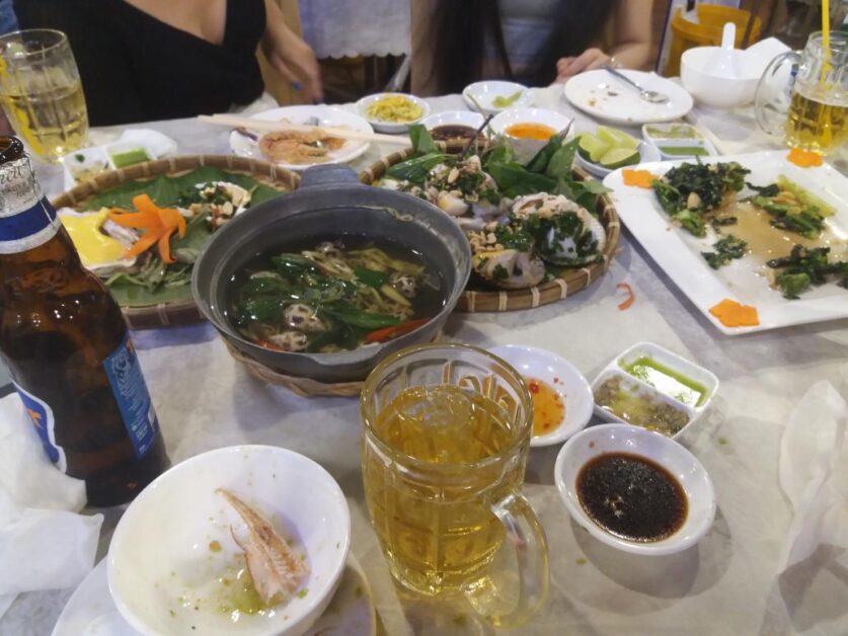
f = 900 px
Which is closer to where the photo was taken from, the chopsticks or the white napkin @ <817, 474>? The white napkin.
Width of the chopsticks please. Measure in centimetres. 0.7 cm.
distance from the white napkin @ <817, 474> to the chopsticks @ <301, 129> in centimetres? 60.7 cm.
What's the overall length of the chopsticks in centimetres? 22.4 cm.
